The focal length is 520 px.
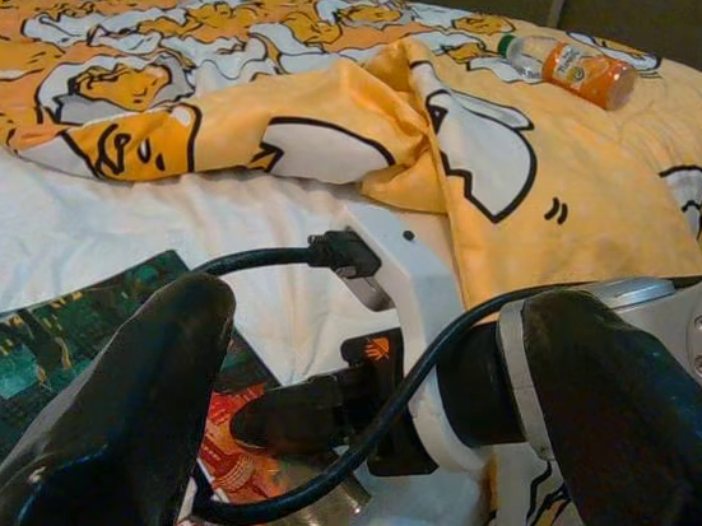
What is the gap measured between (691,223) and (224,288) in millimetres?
605

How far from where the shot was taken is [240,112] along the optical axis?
0.427 m

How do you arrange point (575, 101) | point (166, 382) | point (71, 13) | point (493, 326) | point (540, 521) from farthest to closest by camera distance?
point (71, 13), point (575, 101), point (540, 521), point (493, 326), point (166, 382)

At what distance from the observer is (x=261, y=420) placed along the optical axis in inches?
9.73

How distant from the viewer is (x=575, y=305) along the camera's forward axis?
0.307ft

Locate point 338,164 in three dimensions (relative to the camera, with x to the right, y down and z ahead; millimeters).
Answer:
(-10, -78, 414)

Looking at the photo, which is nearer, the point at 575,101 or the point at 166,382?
the point at 166,382

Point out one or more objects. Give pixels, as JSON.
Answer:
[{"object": "cable", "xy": [347, 464]}]

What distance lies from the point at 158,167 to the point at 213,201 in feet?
0.210

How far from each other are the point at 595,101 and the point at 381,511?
0.537 metres

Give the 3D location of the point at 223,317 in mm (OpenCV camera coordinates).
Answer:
(-24, 10, 98)

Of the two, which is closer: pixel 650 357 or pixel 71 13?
pixel 650 357

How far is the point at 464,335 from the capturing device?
200 mm

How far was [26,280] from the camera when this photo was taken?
33.1 cm

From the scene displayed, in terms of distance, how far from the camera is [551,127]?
0.459 metres

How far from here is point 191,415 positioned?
0.080m

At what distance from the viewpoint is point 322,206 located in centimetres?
41.4

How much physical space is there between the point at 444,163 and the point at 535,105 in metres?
0.270
